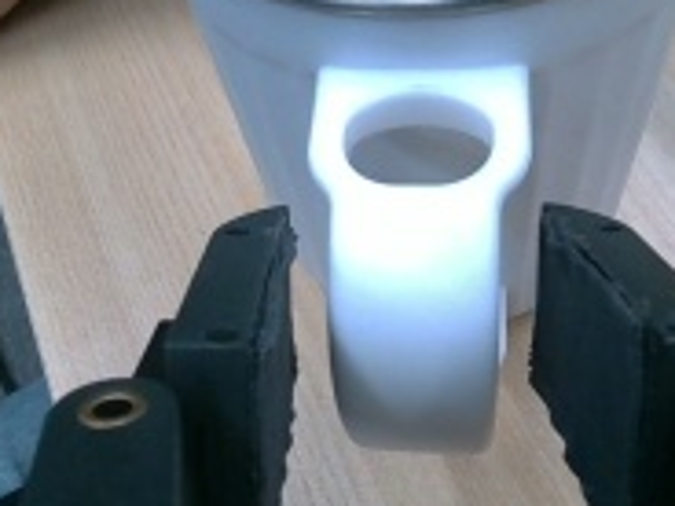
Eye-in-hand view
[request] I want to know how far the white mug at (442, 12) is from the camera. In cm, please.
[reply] 8.0 cm
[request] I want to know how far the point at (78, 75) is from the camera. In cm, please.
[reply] 23.4 cm
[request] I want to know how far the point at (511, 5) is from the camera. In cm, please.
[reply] 8.0 cm
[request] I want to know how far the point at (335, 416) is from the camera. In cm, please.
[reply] 17.2 cm
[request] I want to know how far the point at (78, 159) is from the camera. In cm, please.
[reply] 21.8 cm
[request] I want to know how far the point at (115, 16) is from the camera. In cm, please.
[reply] 24.5 cm
